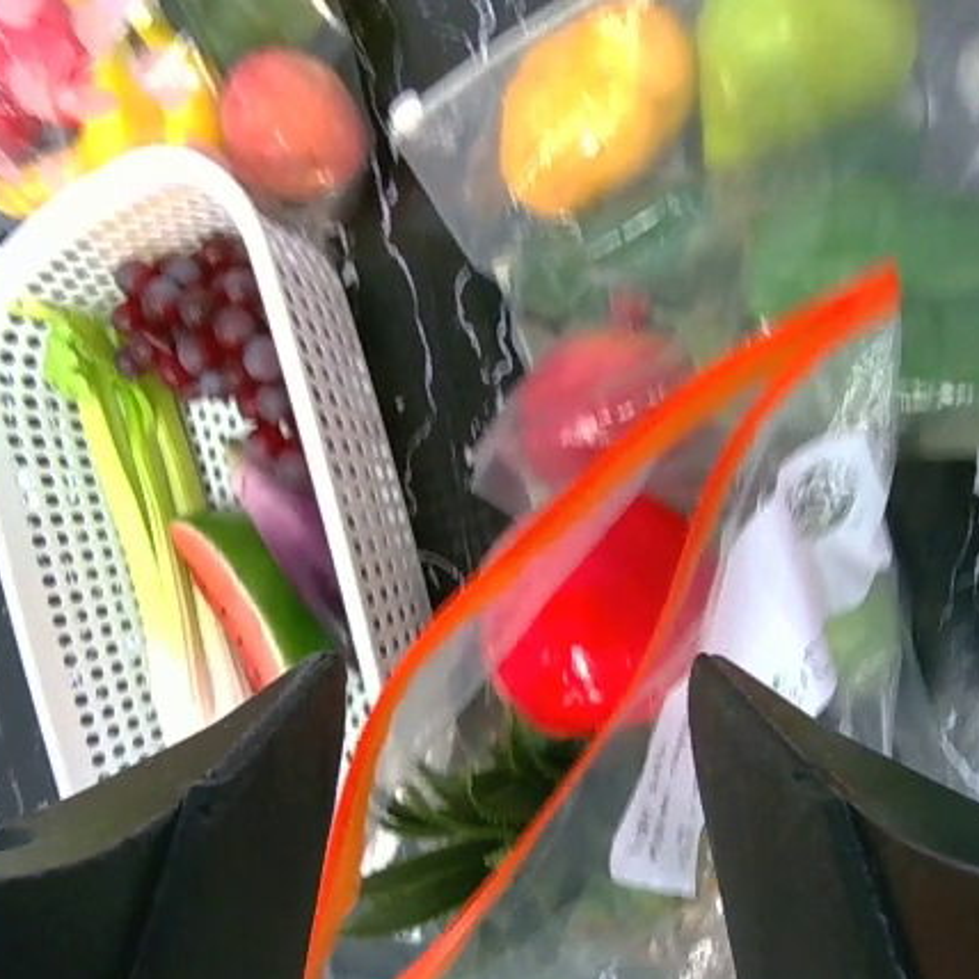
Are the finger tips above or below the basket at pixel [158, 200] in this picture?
below
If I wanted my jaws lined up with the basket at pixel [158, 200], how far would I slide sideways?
6.7 inches to the left
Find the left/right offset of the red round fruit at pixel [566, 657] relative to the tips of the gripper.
0.5 inches to the right
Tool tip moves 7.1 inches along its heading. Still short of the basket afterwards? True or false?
true
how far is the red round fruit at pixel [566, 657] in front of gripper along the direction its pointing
~2.6 inches
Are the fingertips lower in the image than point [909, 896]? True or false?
false
